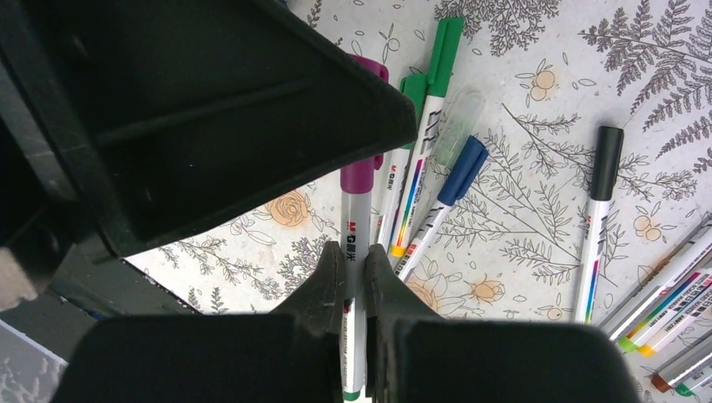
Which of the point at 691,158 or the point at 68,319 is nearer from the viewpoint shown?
the point at 691,158

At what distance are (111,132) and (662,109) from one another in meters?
0.250

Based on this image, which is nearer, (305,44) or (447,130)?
(305,44)

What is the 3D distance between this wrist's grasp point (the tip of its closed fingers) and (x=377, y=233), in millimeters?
81

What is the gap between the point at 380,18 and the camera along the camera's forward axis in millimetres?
199

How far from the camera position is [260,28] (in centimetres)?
8.1

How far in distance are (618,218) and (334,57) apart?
210 millimetres

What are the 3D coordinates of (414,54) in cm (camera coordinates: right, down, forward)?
(3.1, -8.5, 20.2)

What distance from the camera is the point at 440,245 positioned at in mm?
235

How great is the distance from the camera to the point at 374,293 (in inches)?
3.60

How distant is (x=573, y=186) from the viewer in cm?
21.3

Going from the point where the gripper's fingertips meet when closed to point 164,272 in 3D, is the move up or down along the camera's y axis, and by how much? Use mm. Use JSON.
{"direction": "down", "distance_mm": 31}

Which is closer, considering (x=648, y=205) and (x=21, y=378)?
(x=648, y=205)

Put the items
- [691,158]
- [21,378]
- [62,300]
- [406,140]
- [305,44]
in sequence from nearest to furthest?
[305,44]
[406,140]
[691,158]
[62,300]
[21,378]

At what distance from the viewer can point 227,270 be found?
0.260 m

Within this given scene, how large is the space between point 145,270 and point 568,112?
0.302m

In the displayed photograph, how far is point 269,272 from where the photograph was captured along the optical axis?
256mm

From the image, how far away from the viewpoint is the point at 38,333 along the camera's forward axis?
0.972 feet

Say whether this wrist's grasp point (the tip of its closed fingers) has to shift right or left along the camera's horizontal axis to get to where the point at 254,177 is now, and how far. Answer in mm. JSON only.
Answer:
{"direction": "left", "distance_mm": 25}

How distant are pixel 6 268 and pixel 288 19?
0.224 feet

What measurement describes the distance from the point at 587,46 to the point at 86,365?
9.33 inches

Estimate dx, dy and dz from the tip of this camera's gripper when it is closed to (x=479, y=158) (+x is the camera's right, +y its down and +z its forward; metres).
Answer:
(0.068, -0.045, 0.055)

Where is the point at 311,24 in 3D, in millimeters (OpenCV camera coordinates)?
(-27, -102, 205)

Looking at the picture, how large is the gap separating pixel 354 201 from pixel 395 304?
0.042 metres

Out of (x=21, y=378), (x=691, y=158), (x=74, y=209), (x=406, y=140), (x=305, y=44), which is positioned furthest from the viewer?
(x=21, y=378)

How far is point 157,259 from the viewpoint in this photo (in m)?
0.265

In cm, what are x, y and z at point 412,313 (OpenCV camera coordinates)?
(1.2, 2.4, 7.9)
